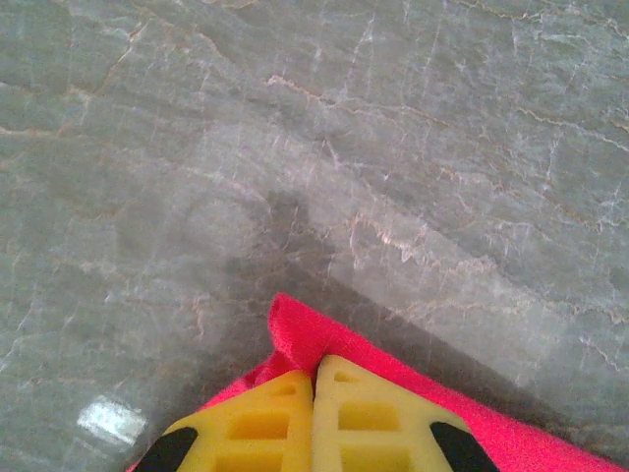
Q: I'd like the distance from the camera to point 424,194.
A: 19.8 cm
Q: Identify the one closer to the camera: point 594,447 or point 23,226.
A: Point 23,226
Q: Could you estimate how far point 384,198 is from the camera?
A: 19.6 cm
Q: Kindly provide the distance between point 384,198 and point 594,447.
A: 18.4 cm
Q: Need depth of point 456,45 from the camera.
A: 19.5 cm
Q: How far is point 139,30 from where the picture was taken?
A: 18.2 cm
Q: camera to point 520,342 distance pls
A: 20.7 cm
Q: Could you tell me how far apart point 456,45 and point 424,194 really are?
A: 7.7 cm
